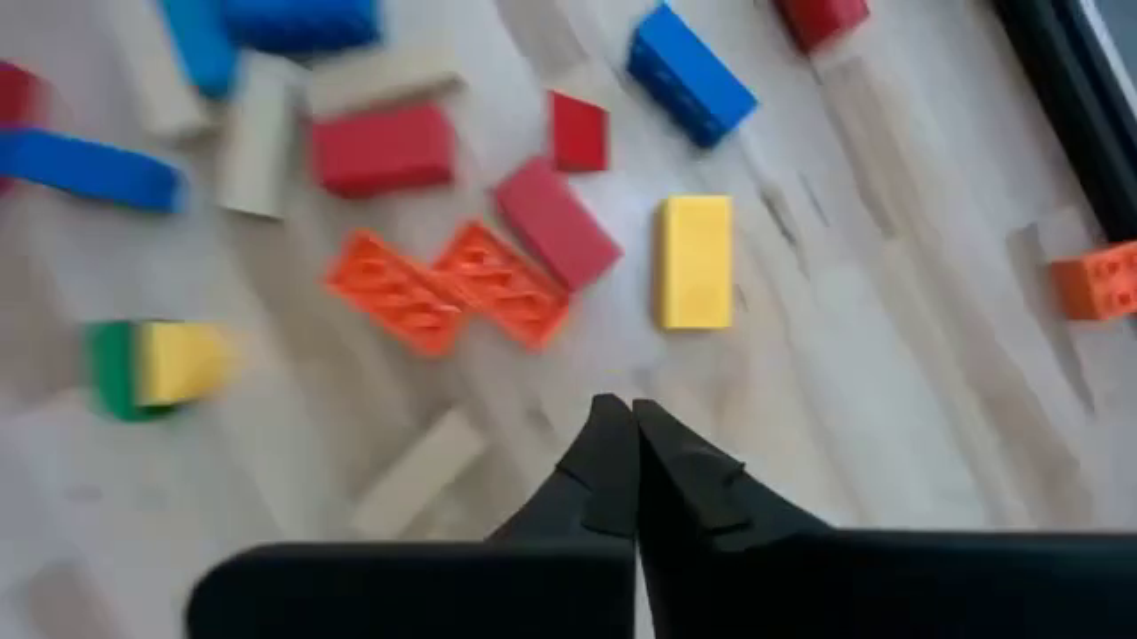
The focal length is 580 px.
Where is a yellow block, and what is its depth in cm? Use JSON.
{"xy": [691, 261], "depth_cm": 26.4}
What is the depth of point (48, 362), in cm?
29.0
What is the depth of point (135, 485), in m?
0.291
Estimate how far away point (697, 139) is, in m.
0.286
